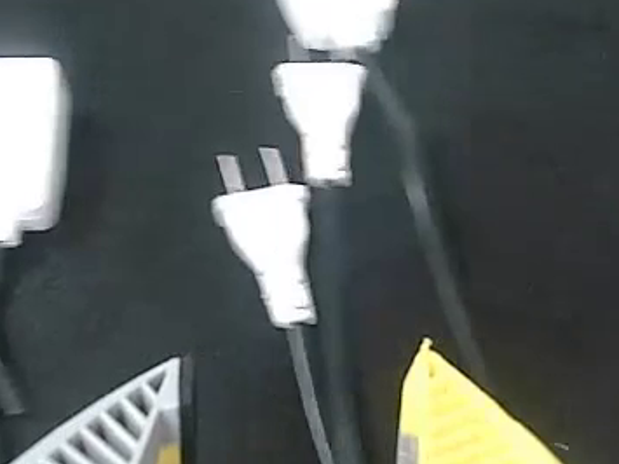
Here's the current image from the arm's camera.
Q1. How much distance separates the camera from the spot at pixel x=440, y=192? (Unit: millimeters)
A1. 245 mm

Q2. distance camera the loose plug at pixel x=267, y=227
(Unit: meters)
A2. 0.222 m

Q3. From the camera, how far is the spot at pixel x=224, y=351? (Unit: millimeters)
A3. 211 mm

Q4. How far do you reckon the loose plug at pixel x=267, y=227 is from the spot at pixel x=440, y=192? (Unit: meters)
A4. 0.057 m

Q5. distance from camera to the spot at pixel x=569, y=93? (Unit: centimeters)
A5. 27.1 cm

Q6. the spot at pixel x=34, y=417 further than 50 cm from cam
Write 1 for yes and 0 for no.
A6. 0

